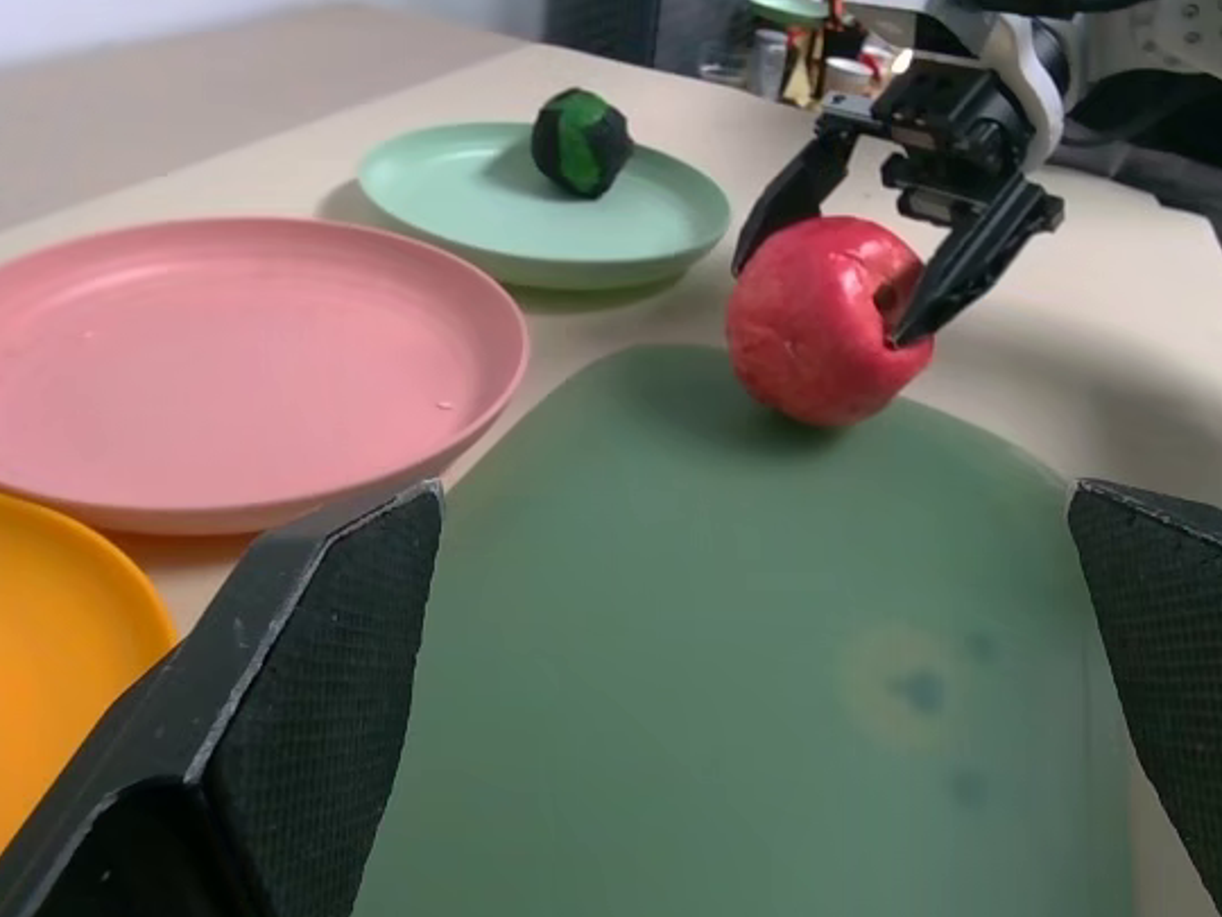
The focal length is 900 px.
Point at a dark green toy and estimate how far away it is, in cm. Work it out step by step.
Position in the image: (580, 134)
Edge pixels: (540, 116), (620, 167)
Span in pixels = √((620 − 540)² + (167 − 116)²) = 95 px
Actual span ≈ 5.1 cm
Distance from the camera = focal length × actual span / span in pixels = 900 × 5.1 / 95 = 48.3 cm
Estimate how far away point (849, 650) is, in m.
0.258
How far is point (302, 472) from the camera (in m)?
0.282
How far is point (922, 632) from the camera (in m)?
0.269
